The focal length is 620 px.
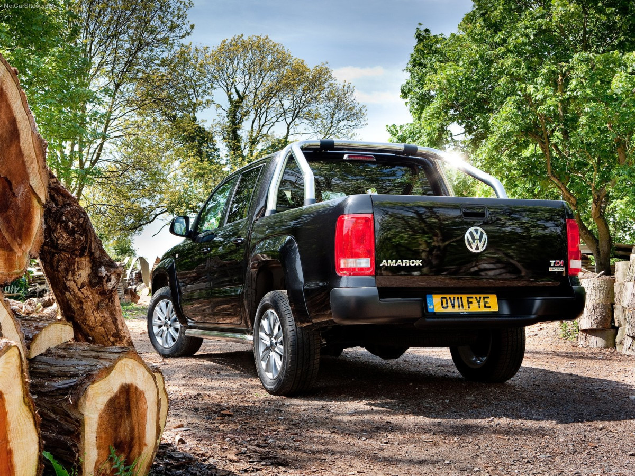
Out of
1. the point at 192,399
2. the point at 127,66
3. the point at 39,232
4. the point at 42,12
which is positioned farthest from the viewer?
the point at 127,66

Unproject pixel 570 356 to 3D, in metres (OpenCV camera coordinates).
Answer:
(3.18, 1.49, 7.77)

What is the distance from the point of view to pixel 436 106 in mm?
20797

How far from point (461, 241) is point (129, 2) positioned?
2317 cm

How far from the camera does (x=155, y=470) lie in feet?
9.50

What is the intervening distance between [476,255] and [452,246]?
0.20 m

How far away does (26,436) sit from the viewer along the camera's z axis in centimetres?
208

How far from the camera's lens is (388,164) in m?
5.80

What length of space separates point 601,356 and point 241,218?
4873mm

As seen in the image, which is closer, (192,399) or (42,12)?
(192,399)

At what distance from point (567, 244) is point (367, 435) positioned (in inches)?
81.6

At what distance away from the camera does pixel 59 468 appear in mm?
2311

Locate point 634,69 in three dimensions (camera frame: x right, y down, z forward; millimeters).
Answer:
(8608, -4588, 16750)

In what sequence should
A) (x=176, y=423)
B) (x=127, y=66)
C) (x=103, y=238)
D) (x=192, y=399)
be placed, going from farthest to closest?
(x=103, y=238) > (x=127, y=66) > (x=192, y=399) > (x=176, y=423)

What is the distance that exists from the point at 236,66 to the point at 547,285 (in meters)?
29.6

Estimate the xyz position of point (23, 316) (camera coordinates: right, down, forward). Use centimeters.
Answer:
(-148, 40, 311)

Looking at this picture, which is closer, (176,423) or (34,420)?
(34,420)

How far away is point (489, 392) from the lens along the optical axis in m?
5.09

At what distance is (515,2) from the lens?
21.2 m

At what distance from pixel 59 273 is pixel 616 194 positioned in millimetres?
17153

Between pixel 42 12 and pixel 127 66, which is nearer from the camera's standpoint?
pixel 42 12

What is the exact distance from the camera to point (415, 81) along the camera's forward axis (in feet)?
79.9

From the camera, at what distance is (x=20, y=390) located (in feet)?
6.73
